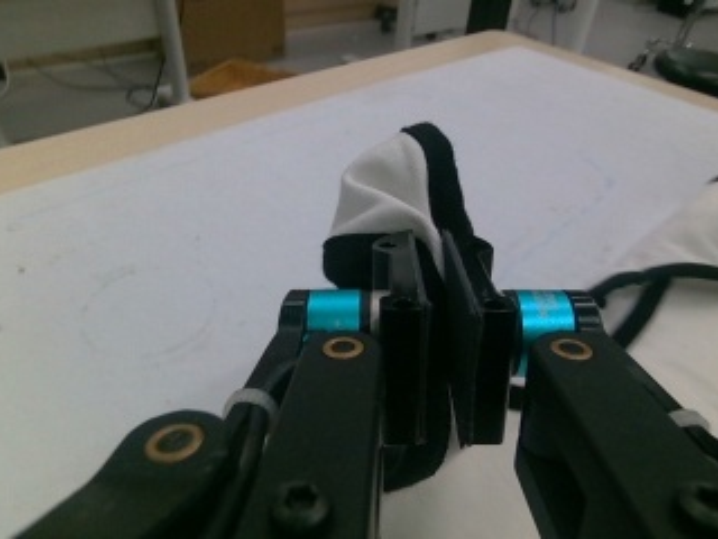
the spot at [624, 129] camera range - 15 inches
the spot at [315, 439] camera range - 2 inches
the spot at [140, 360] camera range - 7 inches
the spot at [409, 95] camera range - 15 inches
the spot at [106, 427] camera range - 6 inches
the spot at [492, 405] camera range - 3 inches
